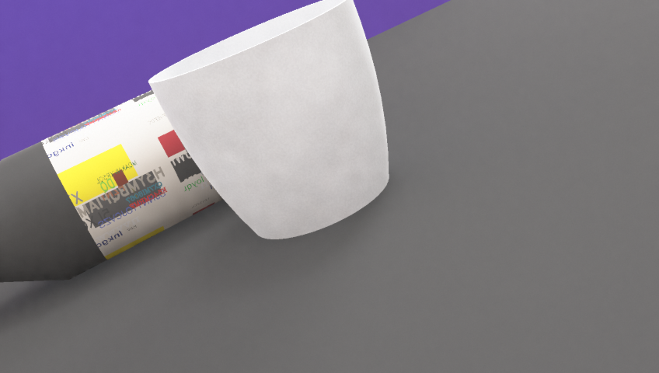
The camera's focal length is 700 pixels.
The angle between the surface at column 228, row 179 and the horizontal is 80 degrees.
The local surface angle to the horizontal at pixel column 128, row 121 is 37 degrees.
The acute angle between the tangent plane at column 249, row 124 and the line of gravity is 6 degrees.
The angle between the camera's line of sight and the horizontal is 18 degrees.
